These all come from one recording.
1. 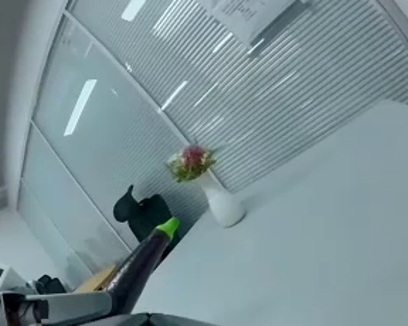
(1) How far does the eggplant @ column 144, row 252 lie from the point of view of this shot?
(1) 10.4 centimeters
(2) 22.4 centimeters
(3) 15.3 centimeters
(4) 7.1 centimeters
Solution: (2)
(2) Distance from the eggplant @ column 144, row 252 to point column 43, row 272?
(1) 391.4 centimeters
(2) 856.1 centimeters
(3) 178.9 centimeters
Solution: (1)
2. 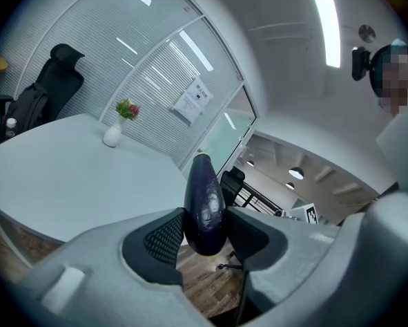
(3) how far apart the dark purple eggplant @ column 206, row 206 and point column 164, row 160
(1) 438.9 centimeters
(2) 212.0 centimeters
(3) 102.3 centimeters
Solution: (3)
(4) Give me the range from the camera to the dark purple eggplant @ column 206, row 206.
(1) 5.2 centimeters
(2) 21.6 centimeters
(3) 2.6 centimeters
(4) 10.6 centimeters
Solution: (4)
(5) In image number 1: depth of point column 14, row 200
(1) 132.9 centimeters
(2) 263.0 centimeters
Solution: (2)
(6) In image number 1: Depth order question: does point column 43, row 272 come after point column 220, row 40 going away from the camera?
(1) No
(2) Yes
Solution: (2)
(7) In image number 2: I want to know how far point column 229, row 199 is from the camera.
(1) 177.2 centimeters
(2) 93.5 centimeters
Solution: (1)
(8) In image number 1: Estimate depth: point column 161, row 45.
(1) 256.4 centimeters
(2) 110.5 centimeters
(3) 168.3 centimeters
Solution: (2)
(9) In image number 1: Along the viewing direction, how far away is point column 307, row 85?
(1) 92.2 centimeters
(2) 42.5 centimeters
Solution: (1)
